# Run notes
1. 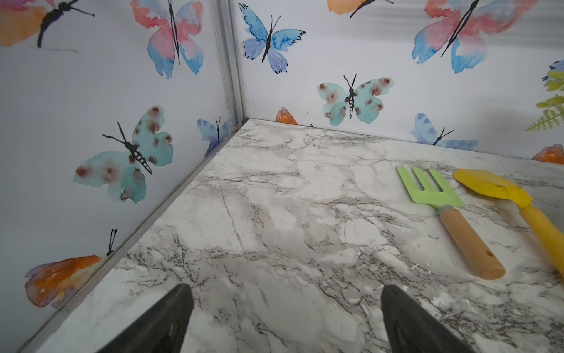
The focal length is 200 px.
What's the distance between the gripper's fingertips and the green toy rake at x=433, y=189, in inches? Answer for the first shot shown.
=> 12.3
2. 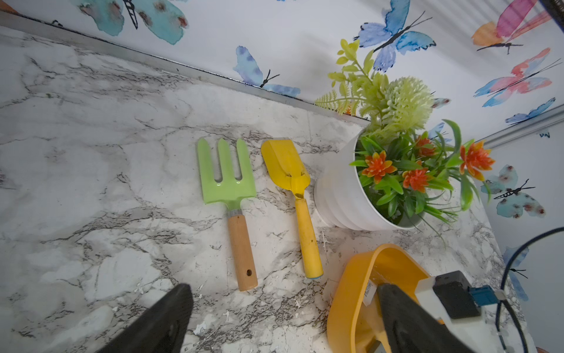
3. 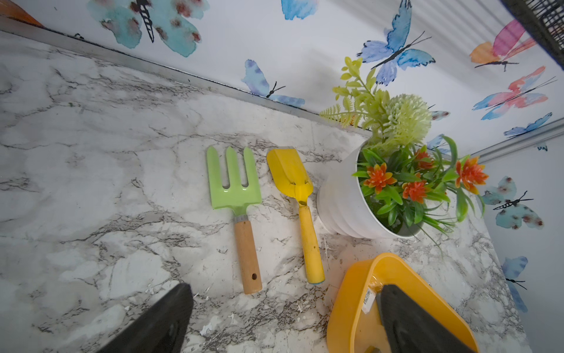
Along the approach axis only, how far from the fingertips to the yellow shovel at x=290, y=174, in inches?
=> 8.4
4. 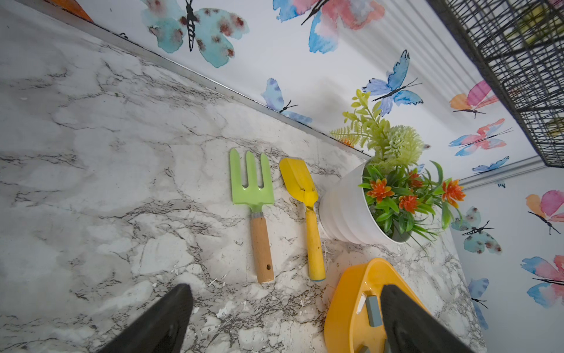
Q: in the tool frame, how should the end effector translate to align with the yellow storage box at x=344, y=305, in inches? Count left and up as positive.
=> -3.4, -7.7
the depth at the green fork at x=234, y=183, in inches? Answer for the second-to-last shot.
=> 11.2
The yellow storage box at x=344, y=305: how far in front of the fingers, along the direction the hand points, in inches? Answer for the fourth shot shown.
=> 4.6
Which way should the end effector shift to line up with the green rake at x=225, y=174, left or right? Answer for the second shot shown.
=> left
